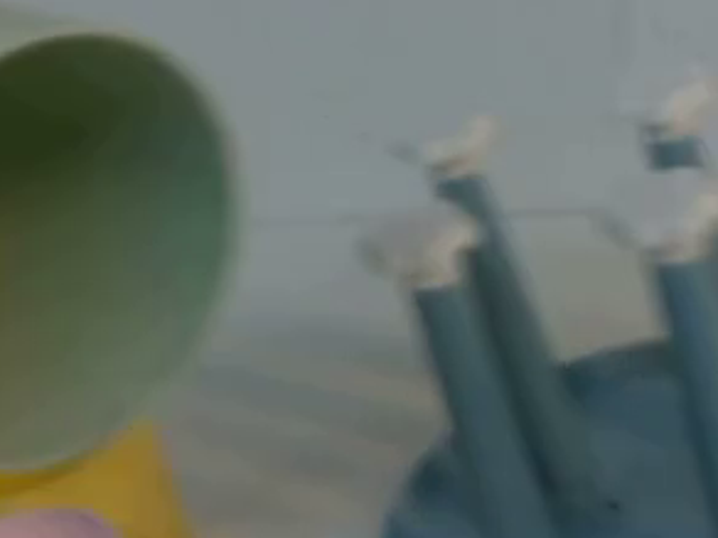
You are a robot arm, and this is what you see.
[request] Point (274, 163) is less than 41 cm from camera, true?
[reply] nope
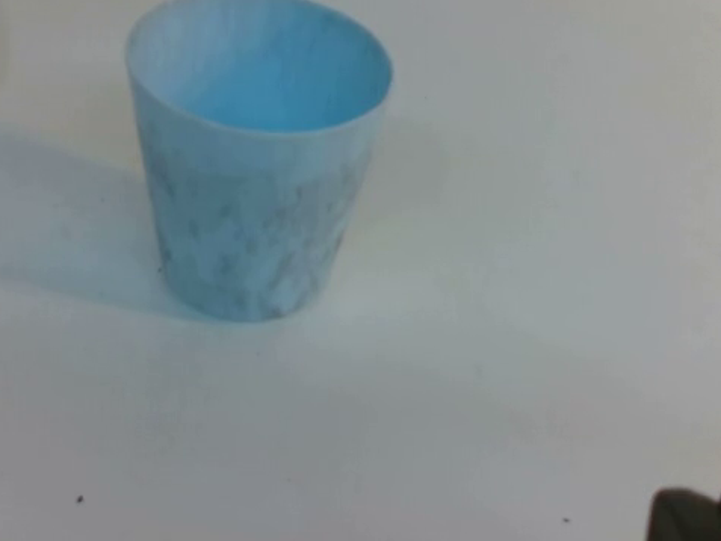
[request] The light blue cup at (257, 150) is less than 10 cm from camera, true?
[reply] nope
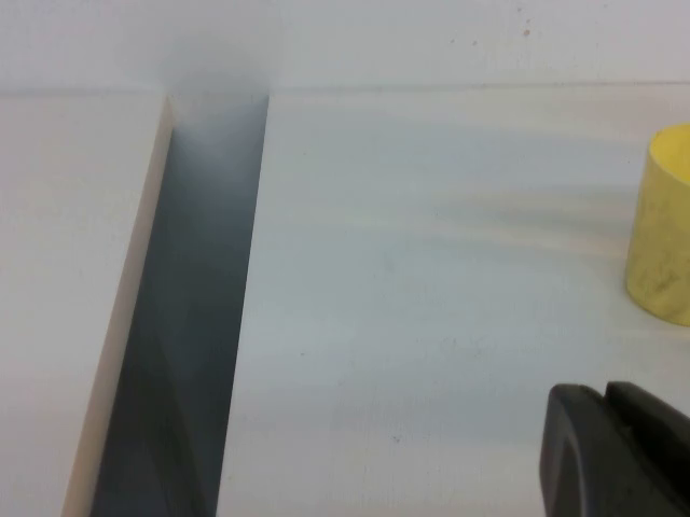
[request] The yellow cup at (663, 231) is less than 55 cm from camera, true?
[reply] yep
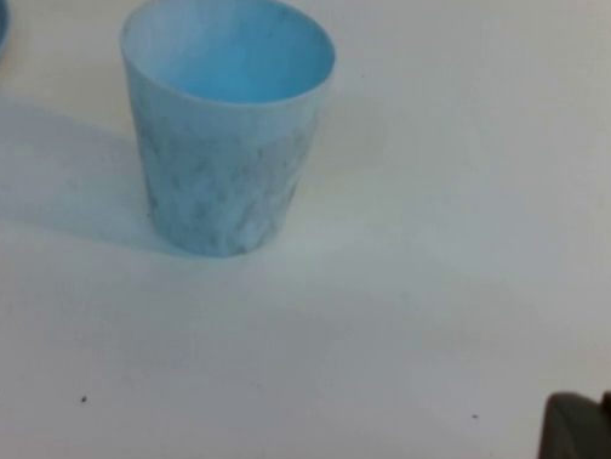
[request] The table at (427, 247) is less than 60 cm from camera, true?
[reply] yep
